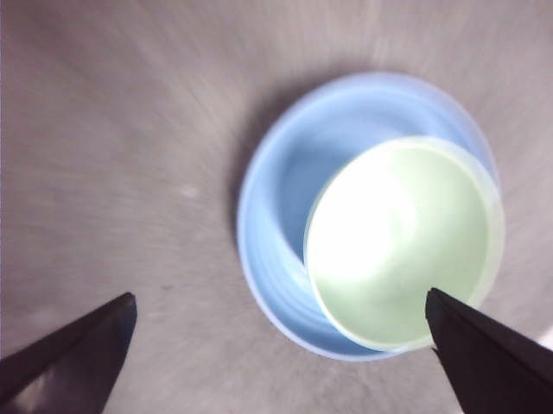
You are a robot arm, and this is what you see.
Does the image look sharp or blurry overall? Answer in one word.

Blurry

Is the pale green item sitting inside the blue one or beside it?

The pale green item is sitting inside the blue one.

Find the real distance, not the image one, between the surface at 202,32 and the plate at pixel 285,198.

approximately 0.122 m

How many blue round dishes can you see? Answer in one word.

One

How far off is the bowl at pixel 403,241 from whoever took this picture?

approximately 0.304 m

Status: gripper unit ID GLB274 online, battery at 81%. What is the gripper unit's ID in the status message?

The ID is GLB274.

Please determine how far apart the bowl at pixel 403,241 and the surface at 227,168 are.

approximately 0.146 m

